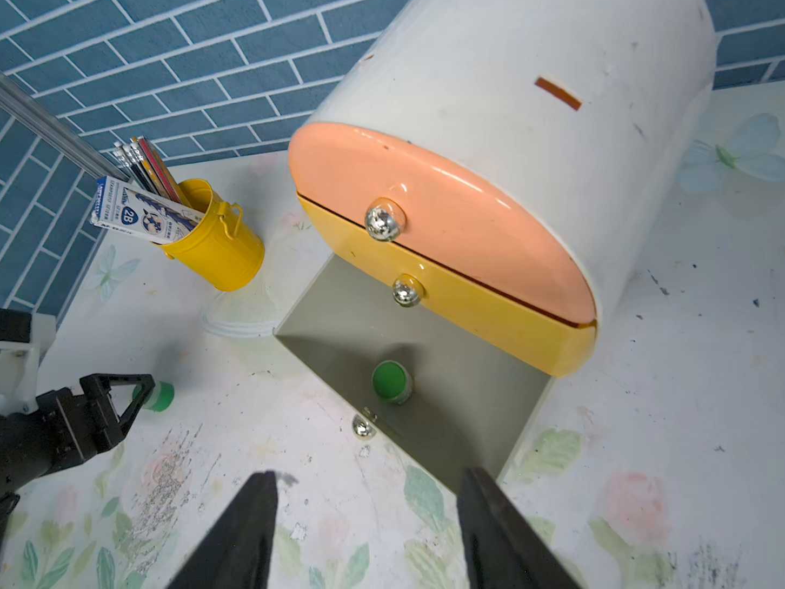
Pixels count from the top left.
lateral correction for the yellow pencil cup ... left
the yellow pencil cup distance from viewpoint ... 449 mm
